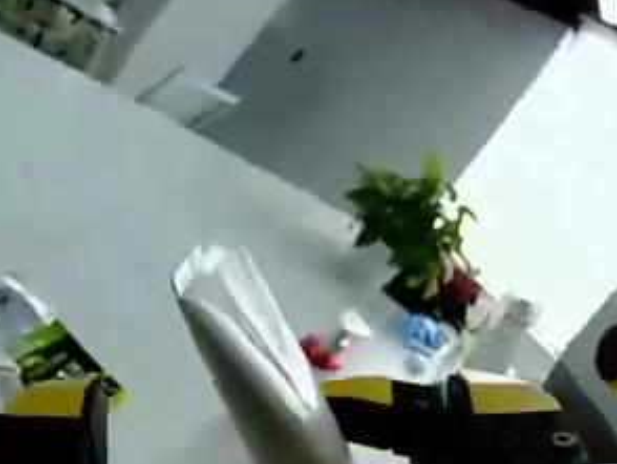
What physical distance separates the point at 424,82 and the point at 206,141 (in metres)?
1.968

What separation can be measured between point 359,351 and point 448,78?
2.393m

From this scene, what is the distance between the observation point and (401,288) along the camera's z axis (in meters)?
1.287

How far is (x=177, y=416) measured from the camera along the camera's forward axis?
373mm

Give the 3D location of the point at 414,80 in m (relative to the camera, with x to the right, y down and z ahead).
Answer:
(0.729, -0.996, 2.812)

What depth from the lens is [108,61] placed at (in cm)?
254.3

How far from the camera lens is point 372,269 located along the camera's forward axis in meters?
1.212

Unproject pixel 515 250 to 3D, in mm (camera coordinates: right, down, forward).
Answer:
(1158, 124, 2302)

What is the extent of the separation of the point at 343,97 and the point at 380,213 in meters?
2.148

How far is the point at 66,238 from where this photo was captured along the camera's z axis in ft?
1.497

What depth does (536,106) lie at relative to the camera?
7.735 feet

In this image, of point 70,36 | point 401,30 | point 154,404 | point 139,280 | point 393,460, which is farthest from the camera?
point 70,36

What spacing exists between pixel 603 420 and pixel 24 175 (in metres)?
0.603

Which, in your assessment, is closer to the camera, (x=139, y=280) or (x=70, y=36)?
(x=139, y=280)

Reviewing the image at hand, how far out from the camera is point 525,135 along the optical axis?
7.781 feet

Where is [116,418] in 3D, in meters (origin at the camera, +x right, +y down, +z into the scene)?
(-0.153, 0.158, 0.320)

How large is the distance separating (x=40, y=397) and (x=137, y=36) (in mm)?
2820

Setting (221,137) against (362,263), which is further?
(221,137)

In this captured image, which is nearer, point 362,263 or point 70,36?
point 362,263

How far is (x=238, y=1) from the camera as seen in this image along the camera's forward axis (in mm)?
2592

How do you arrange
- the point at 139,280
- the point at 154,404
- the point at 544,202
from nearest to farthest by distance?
the point at 154,404, the point at 139,280, the point at 544,202

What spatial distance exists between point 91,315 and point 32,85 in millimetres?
567

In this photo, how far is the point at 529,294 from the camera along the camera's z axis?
7.251ft
